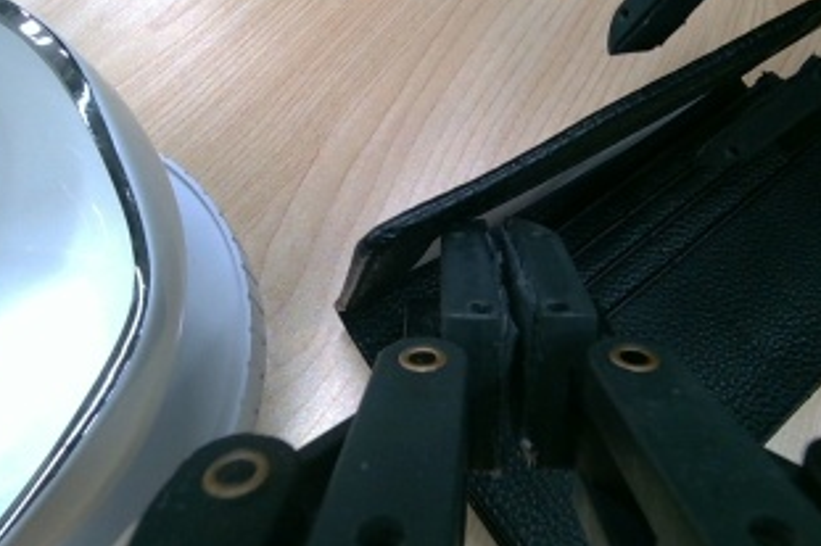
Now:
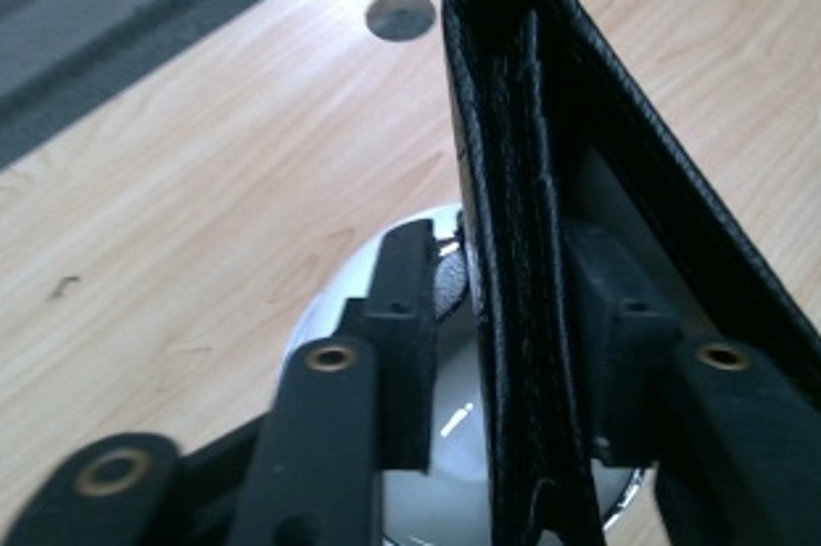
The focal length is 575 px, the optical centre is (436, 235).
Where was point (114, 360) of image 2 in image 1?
out of view
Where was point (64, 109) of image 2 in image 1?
out of view
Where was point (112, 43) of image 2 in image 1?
out of view
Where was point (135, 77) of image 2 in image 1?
out of view
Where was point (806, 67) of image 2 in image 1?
out of view
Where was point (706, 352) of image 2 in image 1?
on the gripper
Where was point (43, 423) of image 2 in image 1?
out of view
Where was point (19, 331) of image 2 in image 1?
out of view
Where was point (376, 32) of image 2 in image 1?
out of view
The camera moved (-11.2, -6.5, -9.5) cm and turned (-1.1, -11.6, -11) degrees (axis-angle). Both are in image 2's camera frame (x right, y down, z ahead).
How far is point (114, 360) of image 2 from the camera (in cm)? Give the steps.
Same point in image 1: out of view, so can't triangulate
Estimated depth ~ 29.7 cm
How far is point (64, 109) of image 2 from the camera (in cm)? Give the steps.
Same point in image 1: out of view, so can't triangulate
Estimated depth ~ 112.6 cm
